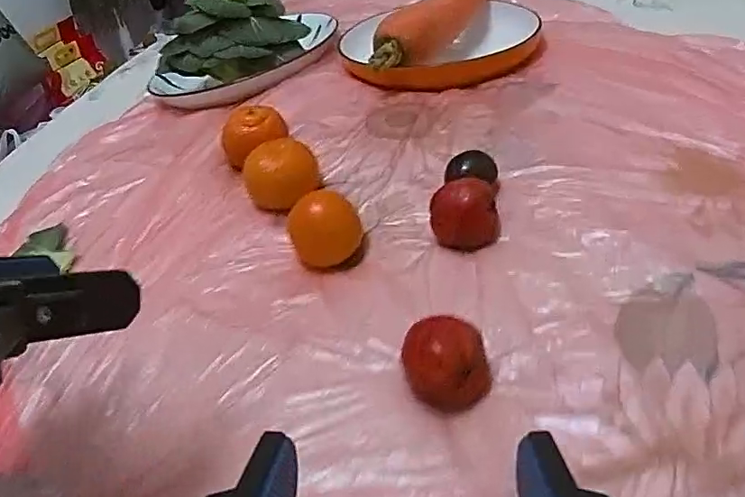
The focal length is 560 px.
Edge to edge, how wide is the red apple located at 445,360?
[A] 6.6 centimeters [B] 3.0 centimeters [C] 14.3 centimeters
[B] 3.0 centimeters
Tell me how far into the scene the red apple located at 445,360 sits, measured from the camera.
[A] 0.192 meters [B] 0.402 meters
[A] 0.192 meters
